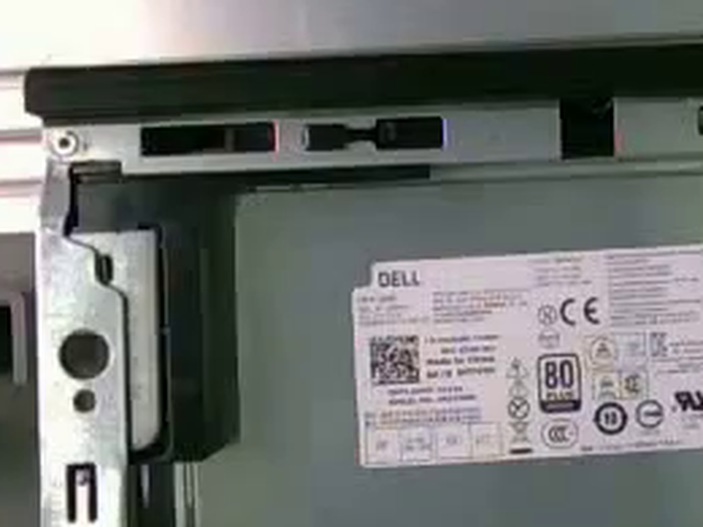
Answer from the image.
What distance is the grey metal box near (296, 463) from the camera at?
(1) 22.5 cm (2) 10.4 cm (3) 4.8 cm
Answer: 1
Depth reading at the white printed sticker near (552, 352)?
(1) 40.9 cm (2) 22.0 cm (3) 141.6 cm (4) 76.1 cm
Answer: 2
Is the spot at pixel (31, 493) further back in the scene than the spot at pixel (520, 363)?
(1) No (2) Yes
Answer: 2
